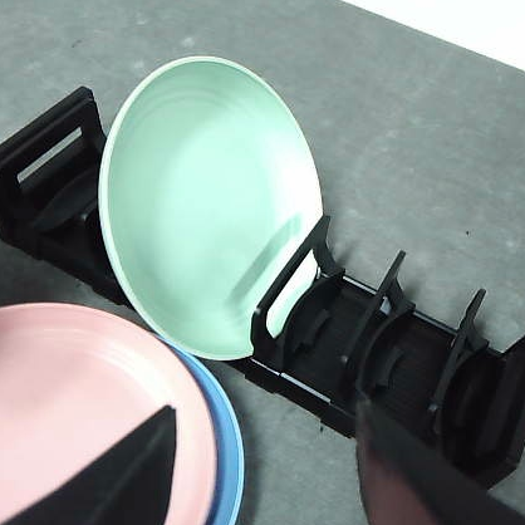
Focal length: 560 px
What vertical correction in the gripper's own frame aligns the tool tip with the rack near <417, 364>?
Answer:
13.5 cm down
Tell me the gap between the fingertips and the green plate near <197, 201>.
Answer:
about 29.2 cm
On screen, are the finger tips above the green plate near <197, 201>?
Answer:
no
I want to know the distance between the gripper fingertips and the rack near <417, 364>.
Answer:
about 32.2 cm
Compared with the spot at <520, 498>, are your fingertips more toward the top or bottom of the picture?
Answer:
top
